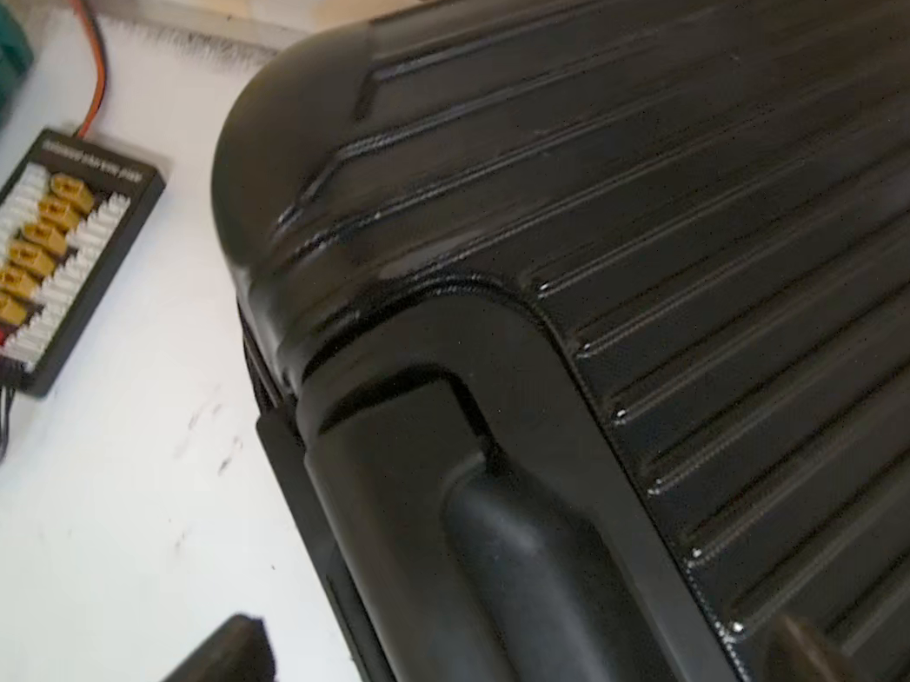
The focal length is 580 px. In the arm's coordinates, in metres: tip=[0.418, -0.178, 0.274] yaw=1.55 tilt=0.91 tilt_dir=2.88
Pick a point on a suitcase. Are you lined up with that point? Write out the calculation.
Suitcase: at (813, 474)
Where the gripper would land if lowered straight down: (463, 625)
Error right in the image ≈ 0.097 m
Error up in the image ≈ 0.034 m
Image right, in the arm's axes = (cos(yaw), sin(yaw)) = (cos(1.55), sin(1.55)) = (0.021, 1.000)
Image up, in the arm's axes = (-sin(yaw), cos(yaw)) = (-1.000, 0.021)
Move = error right * image right + error up * image up = 0.097 * (0.021, 1.000) + 0.034 * (-1.000, 0.021) = (-0.032, 0.098) m
New position = tip + move = (0.418, -0.178) + (-0.032, 0.098) = (0.386, -0.080) m
Length of the move = sqrt((-0.032)^2 + 0.098^2) = 0.103 m
Lined up (within 0.02 m)? 0.103 >= 0.02, so no
